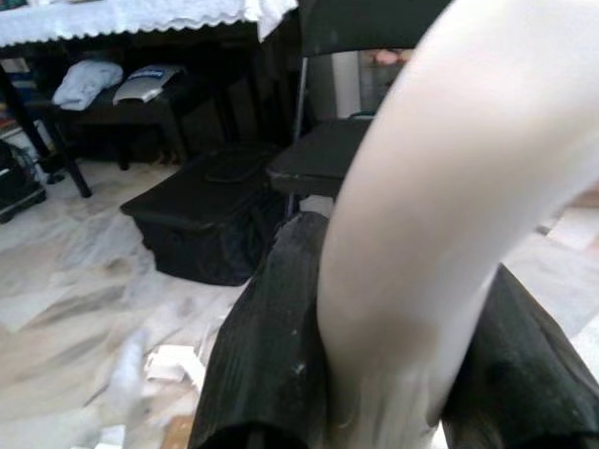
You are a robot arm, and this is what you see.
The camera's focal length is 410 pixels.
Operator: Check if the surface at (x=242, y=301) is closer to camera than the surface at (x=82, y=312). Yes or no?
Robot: yes
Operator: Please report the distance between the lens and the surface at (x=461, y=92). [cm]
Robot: 6.2
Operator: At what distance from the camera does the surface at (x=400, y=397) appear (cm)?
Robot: 6.4
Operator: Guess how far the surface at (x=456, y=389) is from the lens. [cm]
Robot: 6.4
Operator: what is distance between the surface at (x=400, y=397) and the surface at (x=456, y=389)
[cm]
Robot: 0.9
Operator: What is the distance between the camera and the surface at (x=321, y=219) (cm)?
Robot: 8.2
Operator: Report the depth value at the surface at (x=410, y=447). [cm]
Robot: 7.2
